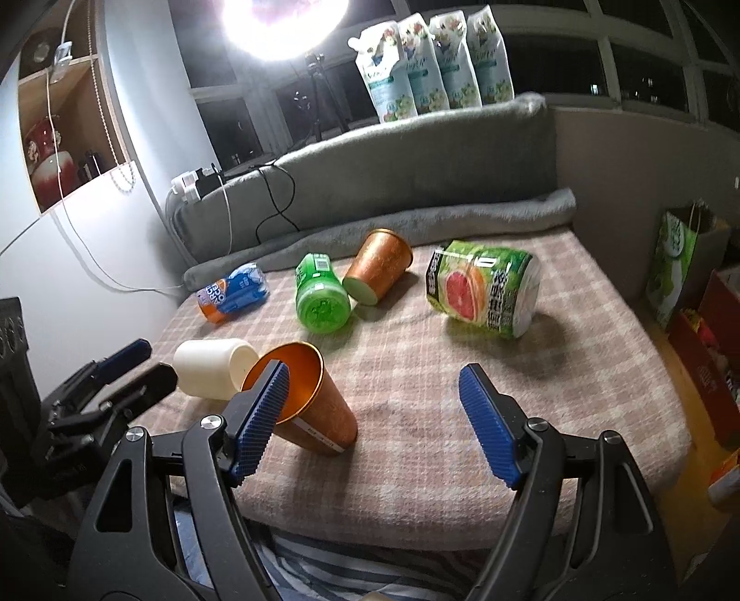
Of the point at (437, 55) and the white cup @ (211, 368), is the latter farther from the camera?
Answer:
no
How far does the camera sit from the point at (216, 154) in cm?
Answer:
82.2 centimeters
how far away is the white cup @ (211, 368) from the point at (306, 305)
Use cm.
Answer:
12.8 centimeters
